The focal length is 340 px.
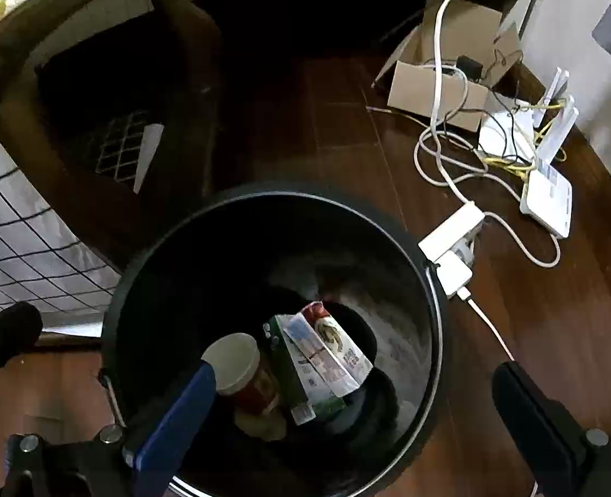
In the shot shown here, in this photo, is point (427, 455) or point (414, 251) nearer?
point (414, 251)

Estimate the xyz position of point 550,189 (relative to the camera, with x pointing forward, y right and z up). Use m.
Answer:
(0.492, 0.440, 0.116)

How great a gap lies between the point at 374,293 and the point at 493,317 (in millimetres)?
240

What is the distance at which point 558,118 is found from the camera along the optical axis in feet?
1.562

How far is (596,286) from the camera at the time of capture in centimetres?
43.3

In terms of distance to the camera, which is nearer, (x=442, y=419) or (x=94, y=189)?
(x=94, y=189)

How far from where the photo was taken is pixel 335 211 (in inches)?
10.24

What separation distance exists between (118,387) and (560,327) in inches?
22.58

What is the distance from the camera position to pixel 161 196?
0.489 metres

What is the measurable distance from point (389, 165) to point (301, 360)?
0.390 m

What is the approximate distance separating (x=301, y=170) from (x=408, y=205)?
0.655 feet

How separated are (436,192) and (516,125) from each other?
10.78 inches

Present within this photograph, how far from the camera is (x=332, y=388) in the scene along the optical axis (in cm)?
36.4

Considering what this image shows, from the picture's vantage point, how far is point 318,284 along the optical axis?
389 mm

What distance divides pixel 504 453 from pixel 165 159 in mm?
690

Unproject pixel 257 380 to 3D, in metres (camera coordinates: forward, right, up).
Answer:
(0.322, -0.052, -0.131)

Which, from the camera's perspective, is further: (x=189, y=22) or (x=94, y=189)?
(x=189, y=22)

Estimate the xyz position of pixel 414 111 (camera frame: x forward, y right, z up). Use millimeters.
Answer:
(631, 216, 285)

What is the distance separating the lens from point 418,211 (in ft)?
1.770

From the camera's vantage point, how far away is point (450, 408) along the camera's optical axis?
14.96 inches

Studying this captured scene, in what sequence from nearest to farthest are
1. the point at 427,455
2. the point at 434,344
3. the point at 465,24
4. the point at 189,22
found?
the point at 434,344 < the point at 427,455 < the point at 189,22 < the point at 465,24

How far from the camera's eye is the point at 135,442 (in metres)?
0.066

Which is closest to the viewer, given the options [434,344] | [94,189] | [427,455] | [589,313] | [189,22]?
[434,344]
